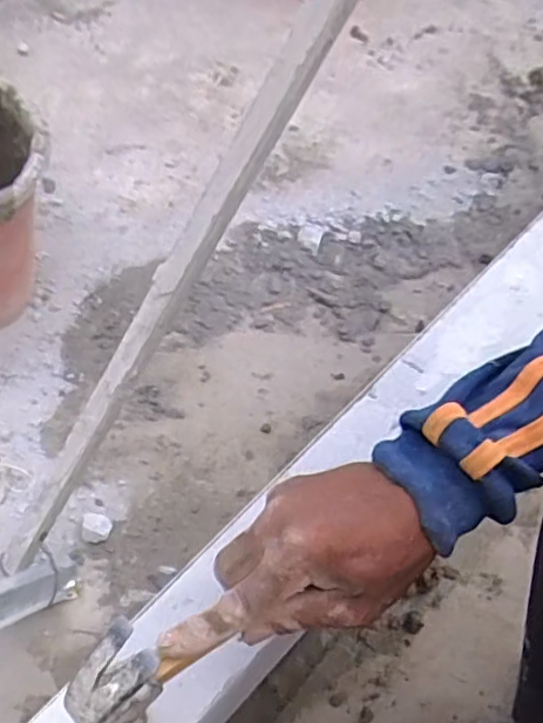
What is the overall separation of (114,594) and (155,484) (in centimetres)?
13.5

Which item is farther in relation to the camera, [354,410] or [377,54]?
[377,54]

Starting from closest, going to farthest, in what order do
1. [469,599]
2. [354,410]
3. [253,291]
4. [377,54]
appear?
[354,410], [469,599], [253,291], [377,54]

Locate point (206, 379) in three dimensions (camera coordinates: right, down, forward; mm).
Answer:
(-80, 29, 824)

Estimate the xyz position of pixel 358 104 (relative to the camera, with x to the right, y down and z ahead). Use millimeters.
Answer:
(126, -381, 1215)

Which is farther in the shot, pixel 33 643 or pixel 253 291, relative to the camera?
pixel 253 291

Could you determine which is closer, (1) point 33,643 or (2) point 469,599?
(1) point 33,643

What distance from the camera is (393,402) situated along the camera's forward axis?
55.3cm

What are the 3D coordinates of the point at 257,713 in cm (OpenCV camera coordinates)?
(-1.0, 32.0, 56.1)

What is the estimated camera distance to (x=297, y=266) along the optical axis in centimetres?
96.4

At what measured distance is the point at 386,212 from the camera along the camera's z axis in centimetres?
105.4

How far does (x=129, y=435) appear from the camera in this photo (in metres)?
0.758

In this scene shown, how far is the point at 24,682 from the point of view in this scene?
1.833ft

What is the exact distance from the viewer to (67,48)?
126.2 cm

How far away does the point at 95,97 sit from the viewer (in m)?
1.153

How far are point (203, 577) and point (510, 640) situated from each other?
0.382 metres

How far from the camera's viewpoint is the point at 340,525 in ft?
1.074

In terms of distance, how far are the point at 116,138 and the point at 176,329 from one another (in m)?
0.405

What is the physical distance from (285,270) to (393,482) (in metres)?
0.636

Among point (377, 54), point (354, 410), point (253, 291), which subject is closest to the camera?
point (354, 410)

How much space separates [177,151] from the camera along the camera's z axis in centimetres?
111.1

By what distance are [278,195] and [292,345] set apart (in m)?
0.283

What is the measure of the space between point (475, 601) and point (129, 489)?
1.240 feet
